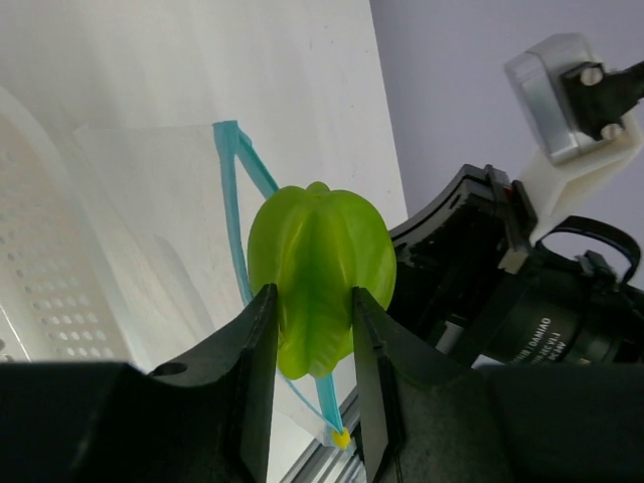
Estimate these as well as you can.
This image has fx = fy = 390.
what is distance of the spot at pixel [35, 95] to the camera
Roughly 0.258m.
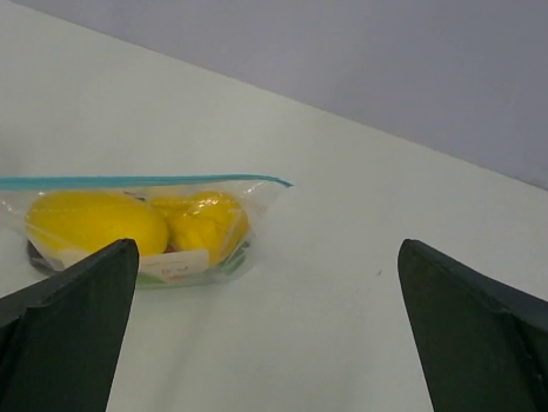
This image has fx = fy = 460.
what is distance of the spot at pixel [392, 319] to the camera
Roughly 0.454m.
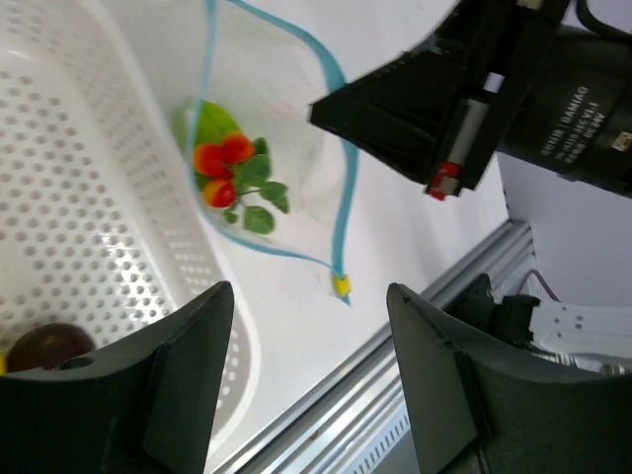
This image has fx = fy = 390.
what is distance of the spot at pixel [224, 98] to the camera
Roughly 0.379m.
